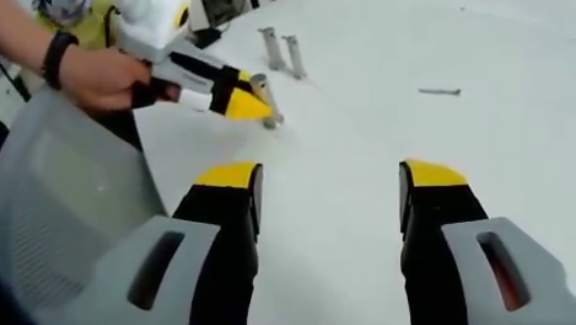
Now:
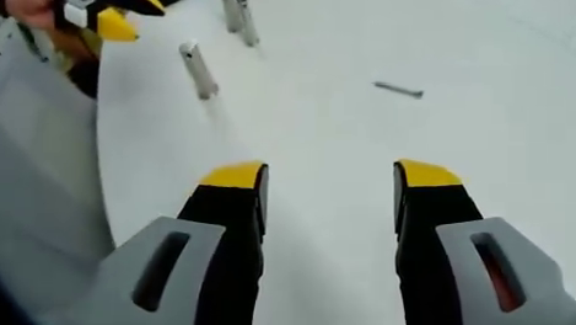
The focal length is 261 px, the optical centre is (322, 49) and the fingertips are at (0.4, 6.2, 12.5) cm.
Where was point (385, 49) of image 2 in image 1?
[417, 64]
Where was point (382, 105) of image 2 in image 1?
[427, 108]
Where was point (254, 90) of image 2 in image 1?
[318, 114]
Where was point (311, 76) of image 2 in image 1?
[364, 95]
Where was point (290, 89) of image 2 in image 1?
[350, 107]
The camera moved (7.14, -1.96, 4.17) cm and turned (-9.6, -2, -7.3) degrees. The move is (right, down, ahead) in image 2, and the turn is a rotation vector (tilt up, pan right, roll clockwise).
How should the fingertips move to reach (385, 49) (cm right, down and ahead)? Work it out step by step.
In image 1: (417, 64)
Lens distortion: too large to triangulate
Depth by eye ≈ 30.4 cm
Right of the camera = (x - centre x) · depth / focal length = (385 - 322) · 30.4 / 261 = 7.3 cm
Down from the camera = (y - centre y) · depth / focal length = (49 - 49) · 30.4 / 261 = 0.0 cm
From the fingertips = (right, down, depth) - fingertips = (7.3, 0.0, 30.4) - (0.4, 6.2, 12.5) = (6.9, -6.2, 17.9) cm
Between the fingers? no
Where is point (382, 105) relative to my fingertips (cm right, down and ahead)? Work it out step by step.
In image 1: (427, 108)
Lens distortion: too large to triangulate
Depth by eye ≈ 23.8 cm
Right of the camera ≈ 5.6 cm
Down from the camera ≈ 5.3 cm
From the fingertips = (right, down, depth) - fingertips = (5.6, 5.3, 23.8) - (0.4, 6.2, 12.5) = (5.2, -0.9, 11.3) cm
Between the fingers? no
